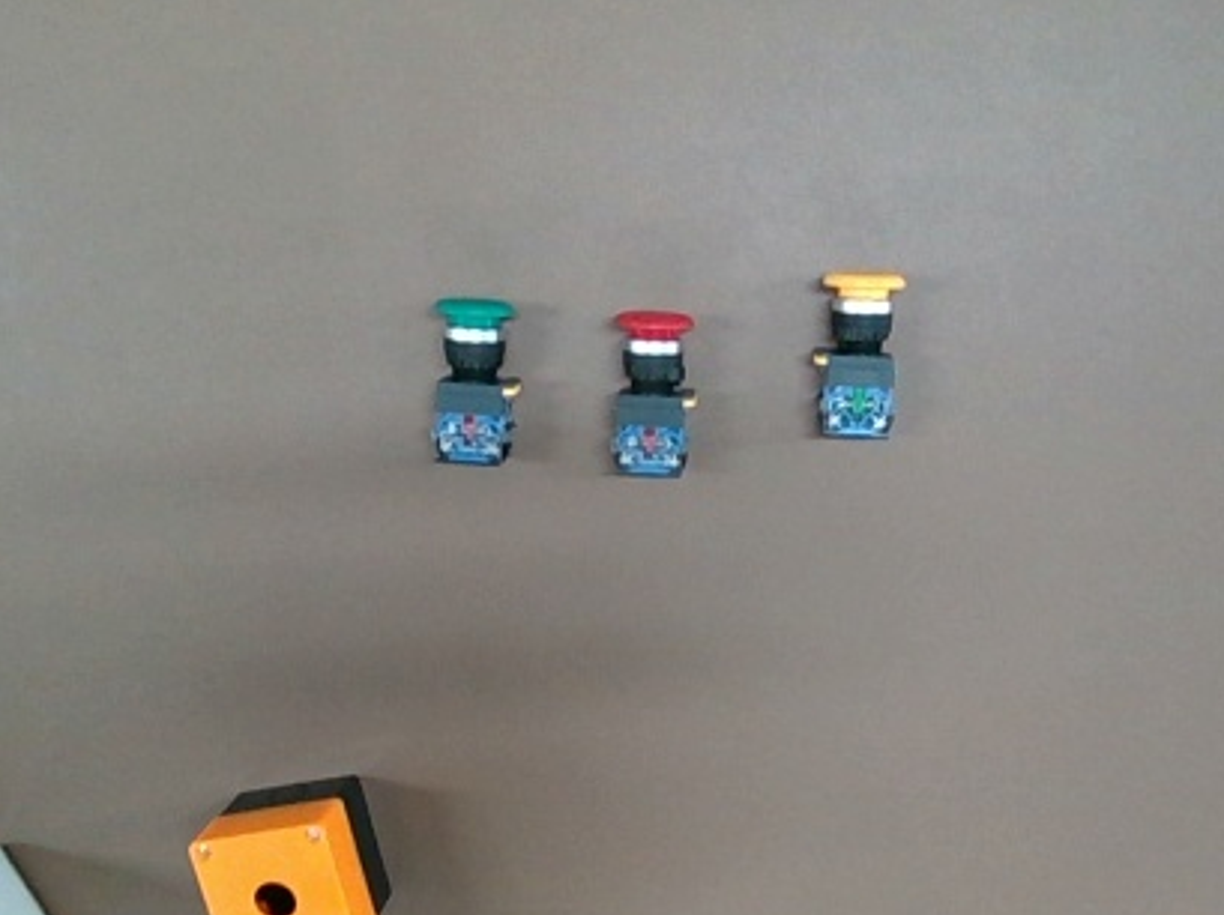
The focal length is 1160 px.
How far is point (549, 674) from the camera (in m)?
0.62
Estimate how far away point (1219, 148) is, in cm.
54.9
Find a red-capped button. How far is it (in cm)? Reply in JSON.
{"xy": [638, 321], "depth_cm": 54.7}
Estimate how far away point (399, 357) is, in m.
0.58
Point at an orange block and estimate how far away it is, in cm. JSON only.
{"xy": [291, 880], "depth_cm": 58.6}
